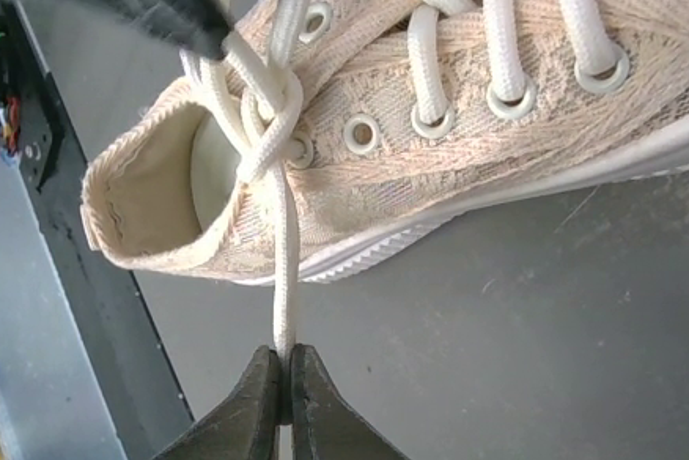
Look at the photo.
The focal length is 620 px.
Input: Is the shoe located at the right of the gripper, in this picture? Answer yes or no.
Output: Yes
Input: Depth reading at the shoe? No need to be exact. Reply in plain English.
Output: Depth: 10 centimetres.
